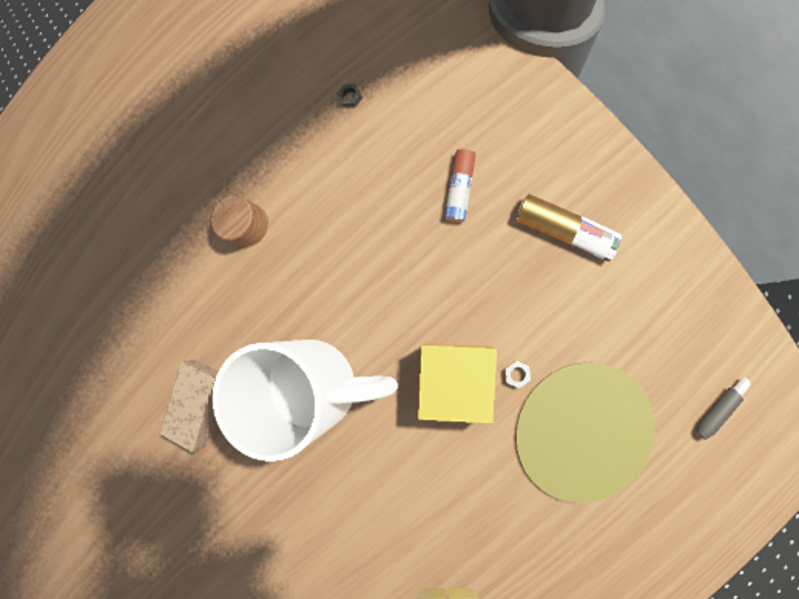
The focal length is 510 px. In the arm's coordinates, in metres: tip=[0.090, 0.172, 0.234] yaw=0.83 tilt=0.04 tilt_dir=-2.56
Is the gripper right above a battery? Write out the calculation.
Battery: at (568, 227)
Going straight down, the gripper lands at: (460, 409)
Error right in the picture ≈ 0.073 m
Error up in the picture ≈ 0.123 m
Picture right, in the arm's axes = (cos(yaw), sin(yaw)) = (cos(0.83), sin(0.83)) = (0.675, 0.738)
Picture up, in the arm's axes = (-sin(yaw), cos(yaw)) = (-0.738, 0.675)
Move = error right × picture right + error up × picture up = 0.073 × (0.675, 0.738) + 0.123 × (-0.738, 0.675) = (-0.041, 0.137) m
New position = tip + move = (0.090, 0.172) + (-0.041, 0.137) = (0.049, 0.309) m
Length of the move = √((-0.041)² + 0.137²) = 0.143 m
Lined up (within 0.02 m)? 0.143 ≥ 0.02, so no
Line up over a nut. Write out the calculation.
Nut: at (525, 379)
Going straight down, the gripper lands at: (460, 409)
Error right in the picture ≈ 0.045 m
Error up in the picture ≈ 0.022 m
Picture right, in the arm's axes = (cos(yaw), sin(yaw)) = (cos(0.83), sin(0.83)) = (0.675, 0.738)
Picture up, in the arm's axes = (-sin(yaw), cos(yaw)) = (-0.738, 0.675)
Move = error right × picture right + error up × picture up = 0.045 × (0.675, 0.738) + 0.022 × (-0.738, 0.675) = (0.014, 0.048) m
New position = tip + move = (0.090, 0.172) + (0.014, 0.048) = (0.104, 0.220) m
Length of the move = √(0.014² + 0.048²) = 0.050 m
Lined up before moving (within 0.02 m)? 0.050 ≥ 0.02, so no
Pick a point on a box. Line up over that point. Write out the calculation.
Box: at (190, 406)
Going straight down, the gripper lands at: (460, 409)
Error right in the picture ≈ -0.195 m
Error up in the picture ≈ 0.002 m
Picture right, in the arm's axes = (cos(yaw), sin(yaw)) = (cos(0.83), sin(0.83)) = (0.675, 0.738)
Picture up, in the arm's axes = (-sin(yaw), cos(yaw)) = (-0.738, 0.675)
Move = error right × picture right + error up × picture up = -0.195 × (0.675, 0.738) + 0.002 × (-0.738, 0.675) = (-0.133, -0.143) m
New position = tip + move = (0.090, 0.172) + (-0.133, -0.143) = (-0.043, 0.029) m
Length of the move = √((-0.133)² + (-0.143)²) = 0.195 m
Lined up before moving (within 0.02 m)? 0.195 ≥ 0.02, so no
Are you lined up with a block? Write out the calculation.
Block: at (457, 383)
Going straight down, the gripper lands at: (460, 409)
Error right in the picture ≈ -0.001 m
Error up in the picture ≈ 0.023 m
Picture right, in the arm's axes = (cos(yaw), sin(yaw)) = (cos(0.83), sin(0.83)) = (0.675, 0.738)
Picture up, in the arm's axes = (-sin(yaw), cos(yaw)) = (-0.738, 0.675)
Move = error right × picture right + error up × picture up = -0.001 × (0.675, 0.738) + 0.023 × (-0.738, 0.675) = (-0.018, 0.015) m
New position = tip + move = (0.090, 0.172) + (-0.018, 0.015) = (0.072, 0.187) m
Length of the move = √((-0.018)² + 0.015²) = 0.023 m
Lined up (within 0.02 m)? 0.023 ≥ 0.02, so no
